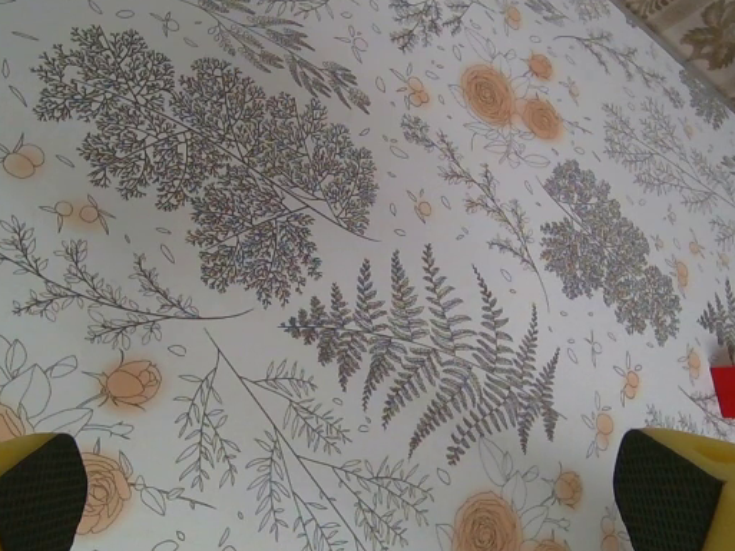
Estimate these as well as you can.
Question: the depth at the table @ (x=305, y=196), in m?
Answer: 0.258 m.

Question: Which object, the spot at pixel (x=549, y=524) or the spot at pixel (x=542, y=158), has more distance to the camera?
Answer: The spot at pixel (x=542, y=158).

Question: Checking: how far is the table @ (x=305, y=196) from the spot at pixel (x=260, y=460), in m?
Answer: 0.116 m.

